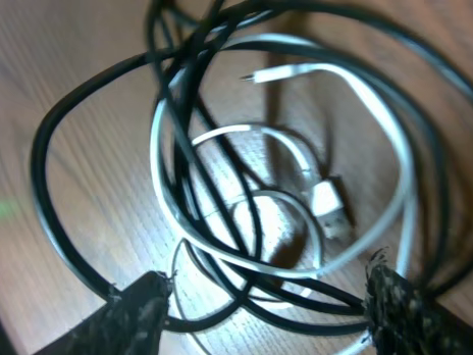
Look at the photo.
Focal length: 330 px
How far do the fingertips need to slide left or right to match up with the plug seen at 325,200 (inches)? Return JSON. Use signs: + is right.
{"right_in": 1.2}
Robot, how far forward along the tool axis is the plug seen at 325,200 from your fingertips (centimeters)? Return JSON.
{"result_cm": 6.8}
